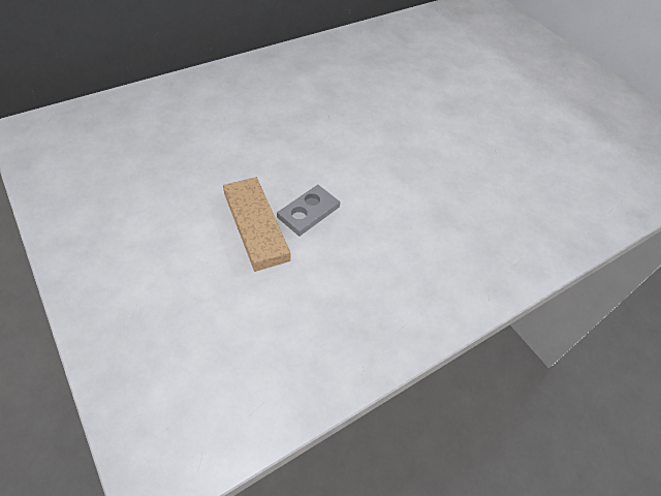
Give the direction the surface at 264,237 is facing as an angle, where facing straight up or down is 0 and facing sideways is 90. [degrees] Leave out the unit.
0
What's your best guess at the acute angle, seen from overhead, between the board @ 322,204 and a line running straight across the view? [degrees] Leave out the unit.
45
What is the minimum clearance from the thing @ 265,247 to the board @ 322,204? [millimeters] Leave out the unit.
8
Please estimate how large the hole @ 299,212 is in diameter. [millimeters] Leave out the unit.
24
